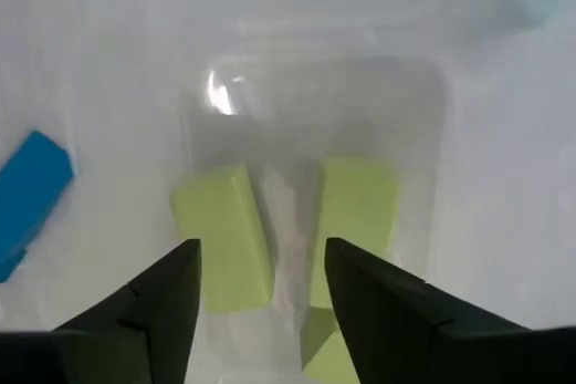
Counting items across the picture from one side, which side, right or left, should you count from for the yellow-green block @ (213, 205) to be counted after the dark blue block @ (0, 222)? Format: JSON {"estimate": "left"}
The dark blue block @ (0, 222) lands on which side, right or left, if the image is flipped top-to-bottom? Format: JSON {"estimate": "left"}
